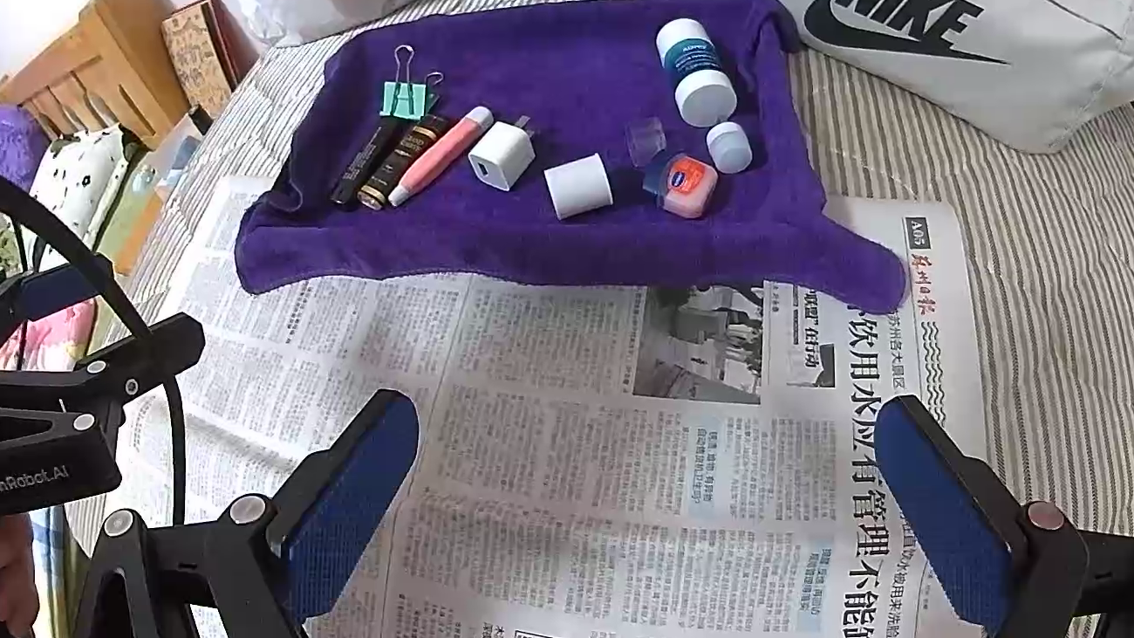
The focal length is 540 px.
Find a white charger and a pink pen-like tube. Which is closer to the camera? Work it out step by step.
White charger: at (503, 154), depth ≈ 29.7 cm
Pink pen-like tube: at (464, 134), depth ≈ 32.9 cm
Comparison: 29.7 < 32.9
Answer: white charger
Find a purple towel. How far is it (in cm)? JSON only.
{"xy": [576, 67], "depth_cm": 37.4}
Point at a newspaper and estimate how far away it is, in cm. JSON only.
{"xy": [644, 556], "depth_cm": 19.8}
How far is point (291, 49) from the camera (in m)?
0.456
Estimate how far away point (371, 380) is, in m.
0.255
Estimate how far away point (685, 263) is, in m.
0.262
